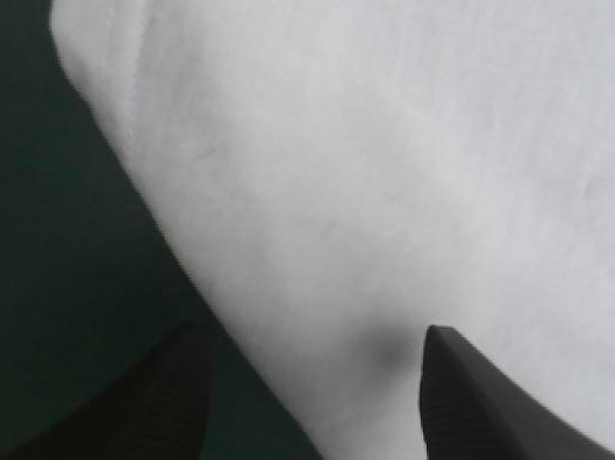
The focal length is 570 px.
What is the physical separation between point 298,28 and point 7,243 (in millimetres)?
82

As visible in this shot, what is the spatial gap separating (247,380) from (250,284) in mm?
27

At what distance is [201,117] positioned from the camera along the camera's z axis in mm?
123

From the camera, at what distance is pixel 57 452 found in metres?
0.07

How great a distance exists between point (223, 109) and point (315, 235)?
0.114 ft

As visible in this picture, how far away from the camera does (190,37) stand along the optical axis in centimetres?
11.9

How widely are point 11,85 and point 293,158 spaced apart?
63 millimetres

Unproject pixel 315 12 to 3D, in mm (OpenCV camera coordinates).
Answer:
(2, -46, 120)

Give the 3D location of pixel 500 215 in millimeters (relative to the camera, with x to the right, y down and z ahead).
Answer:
(45, -3, 133)

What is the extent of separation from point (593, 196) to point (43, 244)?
0.13 m

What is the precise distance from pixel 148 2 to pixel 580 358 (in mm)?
129

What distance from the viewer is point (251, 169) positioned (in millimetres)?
126

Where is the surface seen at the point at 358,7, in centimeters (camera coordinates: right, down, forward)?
(1.1, -4.7, 12.0)

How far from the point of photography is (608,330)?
0.464 ft

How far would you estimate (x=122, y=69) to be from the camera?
0.12 m

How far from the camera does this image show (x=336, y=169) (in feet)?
0.42

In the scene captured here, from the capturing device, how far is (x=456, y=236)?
13.4cm

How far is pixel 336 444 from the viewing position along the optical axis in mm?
147
